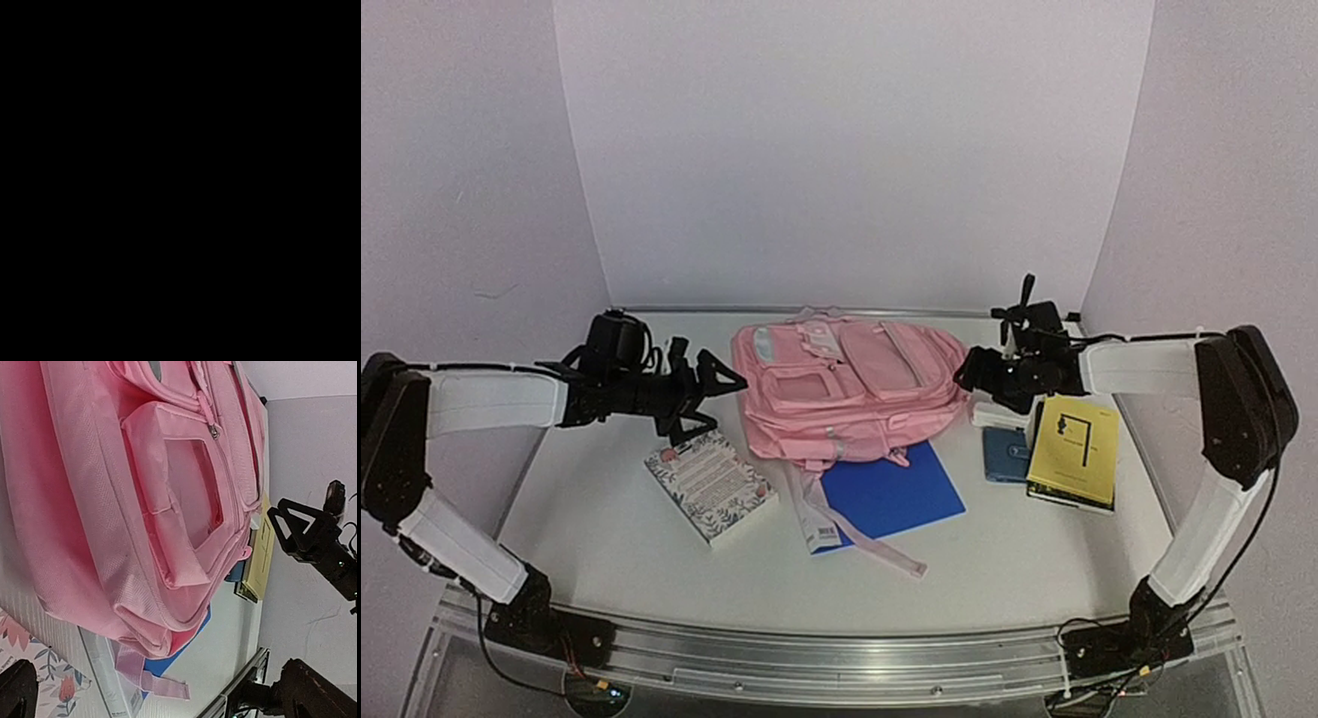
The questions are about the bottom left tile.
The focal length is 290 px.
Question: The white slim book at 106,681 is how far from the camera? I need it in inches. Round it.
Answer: 10

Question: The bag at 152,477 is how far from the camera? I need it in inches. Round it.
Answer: 6

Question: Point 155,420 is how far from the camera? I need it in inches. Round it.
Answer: 6

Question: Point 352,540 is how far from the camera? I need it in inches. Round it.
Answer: 27

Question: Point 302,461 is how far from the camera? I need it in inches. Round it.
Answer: 29

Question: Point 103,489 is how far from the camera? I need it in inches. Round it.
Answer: 5

